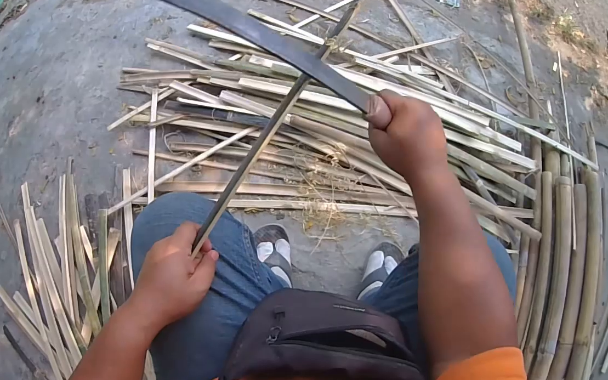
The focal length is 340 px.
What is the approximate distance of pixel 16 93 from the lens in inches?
34.39

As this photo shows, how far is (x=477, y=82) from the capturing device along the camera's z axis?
3.168ft

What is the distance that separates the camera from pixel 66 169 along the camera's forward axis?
780 mm

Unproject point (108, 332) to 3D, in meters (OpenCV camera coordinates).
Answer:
(-0.204, 0.149, 0.289)

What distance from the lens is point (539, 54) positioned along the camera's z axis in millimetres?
1047

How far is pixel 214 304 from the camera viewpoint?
1.274 feet

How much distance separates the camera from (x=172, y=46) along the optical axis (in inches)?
37.31

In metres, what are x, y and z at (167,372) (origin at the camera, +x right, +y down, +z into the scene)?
(-0.175, 0.238, 0.368)

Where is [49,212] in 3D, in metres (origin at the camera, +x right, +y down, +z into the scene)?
(-0.703, 0.047, 0.743)

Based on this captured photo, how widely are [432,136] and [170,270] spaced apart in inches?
12.68

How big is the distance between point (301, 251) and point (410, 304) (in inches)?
15.81

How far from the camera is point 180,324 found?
1.237 ft

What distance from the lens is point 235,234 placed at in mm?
442

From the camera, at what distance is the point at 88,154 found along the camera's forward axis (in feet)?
2.67

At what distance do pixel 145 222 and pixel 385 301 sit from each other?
1.101ft

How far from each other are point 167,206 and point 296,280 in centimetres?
43.7

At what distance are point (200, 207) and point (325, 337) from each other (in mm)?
227
